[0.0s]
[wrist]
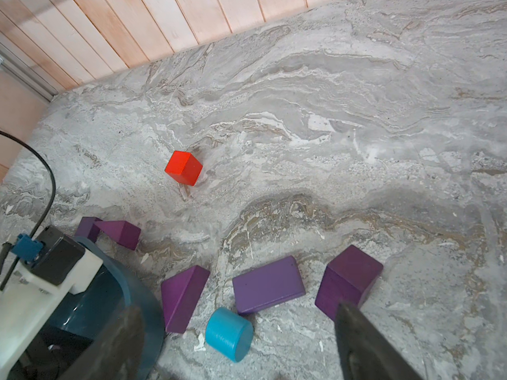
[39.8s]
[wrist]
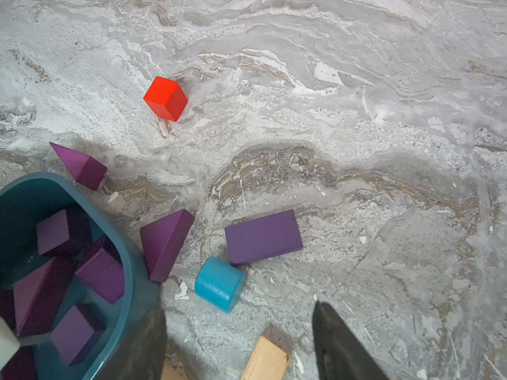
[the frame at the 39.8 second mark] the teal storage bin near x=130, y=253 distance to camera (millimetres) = 193
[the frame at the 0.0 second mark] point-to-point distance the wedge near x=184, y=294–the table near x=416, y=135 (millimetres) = 261
